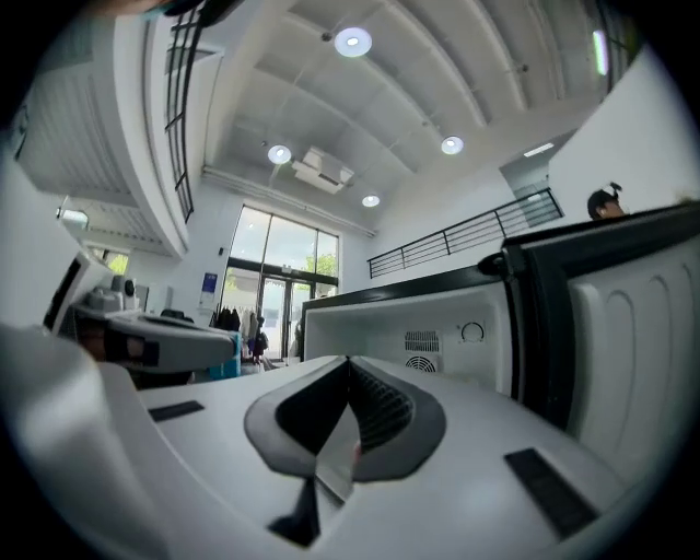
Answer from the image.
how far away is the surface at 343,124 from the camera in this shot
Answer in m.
Approximately 3.001 metres.
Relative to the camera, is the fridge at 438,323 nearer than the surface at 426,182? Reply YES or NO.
YES
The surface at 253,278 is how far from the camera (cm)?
The depth is 357.3 centimetres.
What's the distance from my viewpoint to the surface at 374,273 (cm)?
Looks like 539.9 centimetres.
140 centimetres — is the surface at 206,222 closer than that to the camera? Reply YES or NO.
NO
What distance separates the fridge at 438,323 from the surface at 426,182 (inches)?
About 207.4 inches, straight-line.
